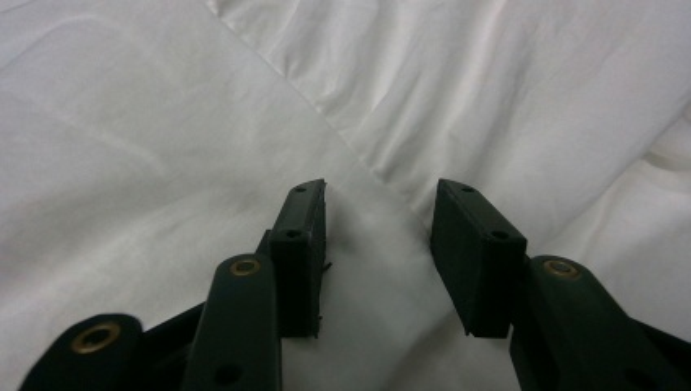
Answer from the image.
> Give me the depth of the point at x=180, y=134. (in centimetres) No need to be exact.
16 centimetres
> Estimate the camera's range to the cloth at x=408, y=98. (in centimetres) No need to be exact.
16 centimetres
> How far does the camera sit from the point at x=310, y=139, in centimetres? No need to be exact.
16 centimetres
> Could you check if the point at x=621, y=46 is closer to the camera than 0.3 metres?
yes
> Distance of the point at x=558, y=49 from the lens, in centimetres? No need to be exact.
15 centimetres
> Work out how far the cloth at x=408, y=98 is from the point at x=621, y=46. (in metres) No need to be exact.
0.09 metres
